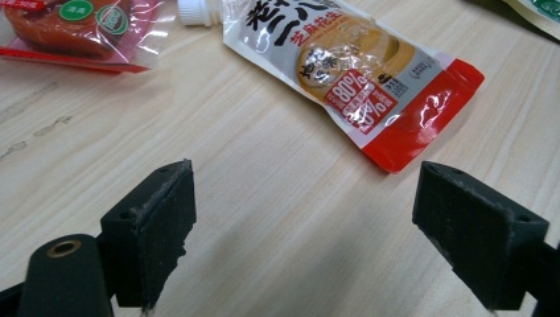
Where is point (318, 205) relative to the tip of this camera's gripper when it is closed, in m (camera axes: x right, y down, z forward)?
(0.008, 0.014, 0.019)

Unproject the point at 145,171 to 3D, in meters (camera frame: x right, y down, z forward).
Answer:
(-0.064, 0.006, 0.137)

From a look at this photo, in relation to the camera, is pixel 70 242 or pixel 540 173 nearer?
pixel 70 242

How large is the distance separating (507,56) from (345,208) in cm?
15.8

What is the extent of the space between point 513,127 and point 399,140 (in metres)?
0.075

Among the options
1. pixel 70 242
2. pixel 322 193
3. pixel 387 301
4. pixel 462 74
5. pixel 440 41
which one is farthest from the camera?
pixel 440 41

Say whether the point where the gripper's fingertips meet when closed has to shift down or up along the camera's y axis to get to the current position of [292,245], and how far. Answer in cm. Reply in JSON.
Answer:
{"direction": "down", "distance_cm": 3.0}

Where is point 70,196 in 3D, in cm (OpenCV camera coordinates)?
(-9.6, 1.7, 13.0)

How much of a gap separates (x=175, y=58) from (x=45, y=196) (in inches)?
3.89

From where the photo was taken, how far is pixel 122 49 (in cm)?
16.4

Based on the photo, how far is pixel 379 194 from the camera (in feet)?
0.447

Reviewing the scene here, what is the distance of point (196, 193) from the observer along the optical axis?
0.436ft

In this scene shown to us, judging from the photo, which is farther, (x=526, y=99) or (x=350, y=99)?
(x=526, y=99)

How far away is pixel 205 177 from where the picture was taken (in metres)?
0.137

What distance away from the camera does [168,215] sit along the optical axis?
0.244 feet

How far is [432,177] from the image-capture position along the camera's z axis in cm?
8.7

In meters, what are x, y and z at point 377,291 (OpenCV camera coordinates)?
(0.039, 0.054, 0.116)

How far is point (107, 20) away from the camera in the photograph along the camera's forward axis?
15.8 centimetres

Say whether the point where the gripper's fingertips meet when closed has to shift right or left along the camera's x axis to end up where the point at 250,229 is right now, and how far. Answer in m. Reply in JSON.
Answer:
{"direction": "left", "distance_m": 0.023}

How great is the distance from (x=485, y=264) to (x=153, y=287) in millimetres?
80

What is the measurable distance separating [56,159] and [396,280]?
16.6cm

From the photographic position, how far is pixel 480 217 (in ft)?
0.231

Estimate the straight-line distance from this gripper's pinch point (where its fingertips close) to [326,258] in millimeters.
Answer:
37

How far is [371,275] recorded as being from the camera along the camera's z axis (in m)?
0.119

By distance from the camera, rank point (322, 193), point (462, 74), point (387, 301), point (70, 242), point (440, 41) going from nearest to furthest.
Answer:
point (70, 242) < point (387, 301) < point (322, 193) < point (462, 74) < point (440, 41)

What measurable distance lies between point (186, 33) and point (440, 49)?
0.542 feet

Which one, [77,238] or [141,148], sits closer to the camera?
[77,238]
